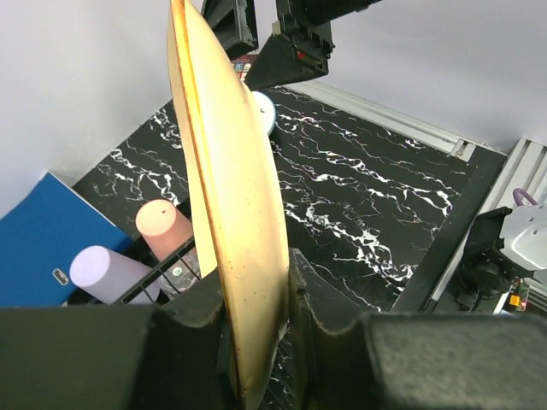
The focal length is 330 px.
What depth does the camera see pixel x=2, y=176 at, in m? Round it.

0.63

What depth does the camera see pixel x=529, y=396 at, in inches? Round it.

1

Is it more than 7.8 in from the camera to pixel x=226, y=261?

No.

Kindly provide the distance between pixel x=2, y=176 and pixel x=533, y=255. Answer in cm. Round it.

86

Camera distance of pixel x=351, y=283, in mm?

550

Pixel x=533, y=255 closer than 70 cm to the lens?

Yes.

